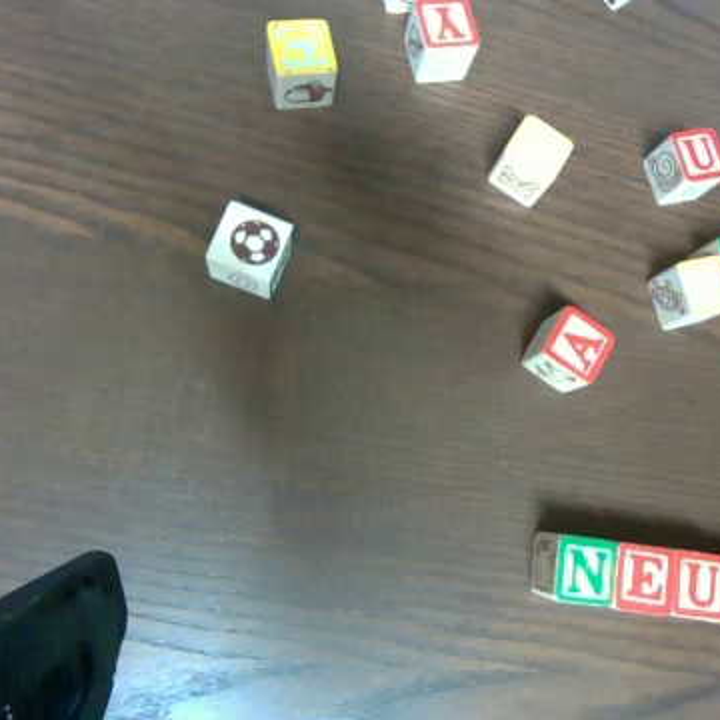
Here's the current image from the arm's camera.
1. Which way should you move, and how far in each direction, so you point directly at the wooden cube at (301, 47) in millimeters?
left: 64 millimeters, then up: 71 millimeters
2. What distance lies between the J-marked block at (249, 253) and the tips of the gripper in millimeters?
224 millimeters
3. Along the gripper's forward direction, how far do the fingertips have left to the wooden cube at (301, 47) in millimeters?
279 millimeters
